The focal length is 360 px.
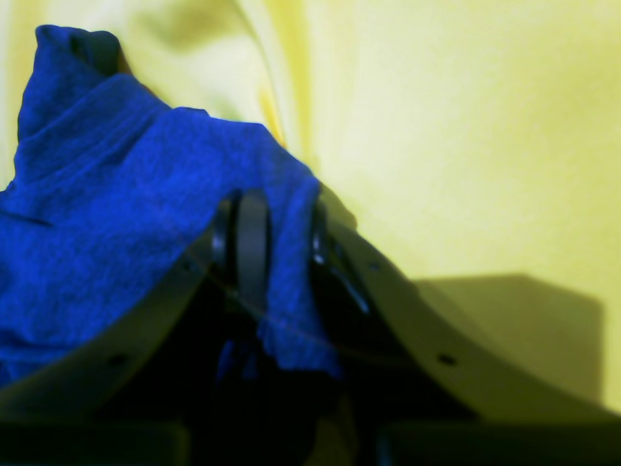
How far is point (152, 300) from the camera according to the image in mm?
74

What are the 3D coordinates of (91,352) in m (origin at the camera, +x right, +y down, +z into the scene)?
(-0.036, 0.020, 0.058)

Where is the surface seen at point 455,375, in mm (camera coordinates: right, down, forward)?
(22, 22, 55)

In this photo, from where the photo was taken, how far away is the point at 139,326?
6.5 cm

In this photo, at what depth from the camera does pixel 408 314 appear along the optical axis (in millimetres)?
71

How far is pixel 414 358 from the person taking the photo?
59 millimetres

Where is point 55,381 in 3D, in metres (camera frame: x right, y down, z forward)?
(-0.037, 0.022, 0.051)

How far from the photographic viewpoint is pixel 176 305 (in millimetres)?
72

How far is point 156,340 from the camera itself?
6.1cm

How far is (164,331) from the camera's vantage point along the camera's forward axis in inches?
2.50

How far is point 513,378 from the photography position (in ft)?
0.184

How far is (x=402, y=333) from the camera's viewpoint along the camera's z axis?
0.064m
